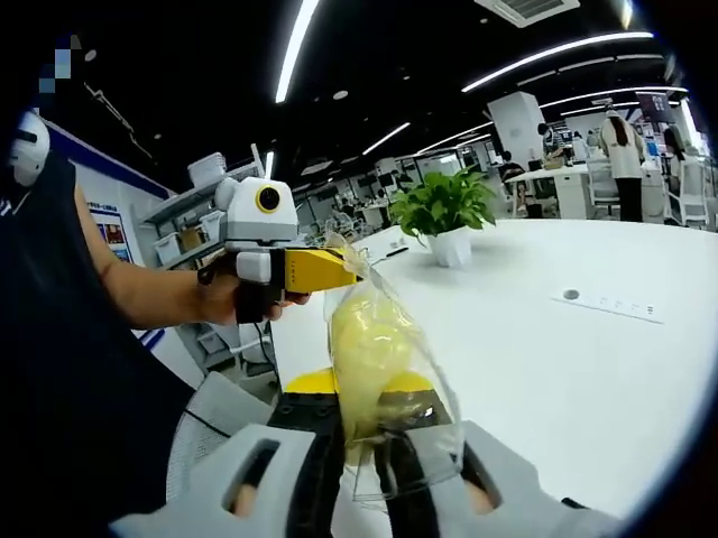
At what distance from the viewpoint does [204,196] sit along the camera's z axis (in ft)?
6.949

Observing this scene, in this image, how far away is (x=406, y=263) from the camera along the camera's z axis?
98.8 cm

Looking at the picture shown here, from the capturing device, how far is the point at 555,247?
1.872 ft

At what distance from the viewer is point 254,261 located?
15.5 centimetres

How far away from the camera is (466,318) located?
478mm

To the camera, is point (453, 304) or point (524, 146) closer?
point (453, 304)

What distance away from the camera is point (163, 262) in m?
1.754

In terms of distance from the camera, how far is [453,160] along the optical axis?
497.5 cm

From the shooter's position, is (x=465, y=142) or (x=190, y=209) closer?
(x=190, y=209)

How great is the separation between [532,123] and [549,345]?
5.203 metres

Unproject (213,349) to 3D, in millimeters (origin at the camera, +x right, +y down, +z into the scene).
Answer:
(-1727, 989, 2269)

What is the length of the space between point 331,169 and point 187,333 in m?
4.800

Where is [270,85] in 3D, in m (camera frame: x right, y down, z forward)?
(-1.115, -2.231, 2.156)

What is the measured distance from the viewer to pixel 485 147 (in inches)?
180.08

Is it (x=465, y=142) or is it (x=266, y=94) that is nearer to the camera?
(x=266, y=94)

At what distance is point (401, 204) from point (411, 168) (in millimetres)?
5113

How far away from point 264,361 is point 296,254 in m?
1.309

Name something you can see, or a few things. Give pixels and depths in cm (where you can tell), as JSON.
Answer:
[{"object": "clear plastic bag", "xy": [387, 370]}, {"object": "potted plant", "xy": [445, 212], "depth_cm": 67.3}]
